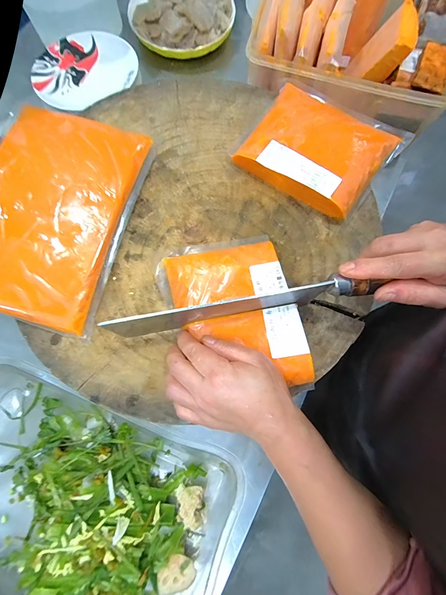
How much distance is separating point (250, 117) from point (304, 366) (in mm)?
340

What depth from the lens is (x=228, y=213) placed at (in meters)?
0.357

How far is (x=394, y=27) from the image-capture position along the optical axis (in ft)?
1.452

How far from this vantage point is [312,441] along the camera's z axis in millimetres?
238

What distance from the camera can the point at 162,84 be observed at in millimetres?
399

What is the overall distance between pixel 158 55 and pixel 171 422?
64.1 cm

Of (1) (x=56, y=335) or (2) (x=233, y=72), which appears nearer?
(1) (x=56, y=335)

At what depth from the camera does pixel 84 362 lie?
306 mm

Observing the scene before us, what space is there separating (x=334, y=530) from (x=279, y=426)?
3.47 inches

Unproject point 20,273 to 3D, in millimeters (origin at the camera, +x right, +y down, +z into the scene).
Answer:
(-215, -25, 299)

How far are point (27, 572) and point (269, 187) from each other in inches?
21.19

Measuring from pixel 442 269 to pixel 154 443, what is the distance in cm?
36.2

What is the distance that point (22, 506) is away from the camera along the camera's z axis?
345 millimetres

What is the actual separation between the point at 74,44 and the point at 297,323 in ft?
1.966

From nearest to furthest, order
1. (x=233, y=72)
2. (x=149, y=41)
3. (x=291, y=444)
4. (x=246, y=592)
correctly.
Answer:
(x=291, y=444) < (x=149, y=41) < (x=233, y=72) < (x=246, y=592)

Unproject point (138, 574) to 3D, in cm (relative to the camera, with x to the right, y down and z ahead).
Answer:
(-9.5, 31.3, 31.8)

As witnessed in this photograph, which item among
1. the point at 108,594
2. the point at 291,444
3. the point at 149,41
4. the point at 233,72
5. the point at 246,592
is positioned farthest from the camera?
the point at 246,592

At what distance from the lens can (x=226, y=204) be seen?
36.0 centimetres

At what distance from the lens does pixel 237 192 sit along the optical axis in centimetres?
36.6

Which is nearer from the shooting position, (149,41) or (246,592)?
(149,41)

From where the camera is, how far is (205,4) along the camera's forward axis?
514mm

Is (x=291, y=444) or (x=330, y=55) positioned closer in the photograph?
(x=291, y=444)

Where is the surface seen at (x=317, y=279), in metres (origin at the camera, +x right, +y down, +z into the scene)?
(0.113, -0.022, 0.335)
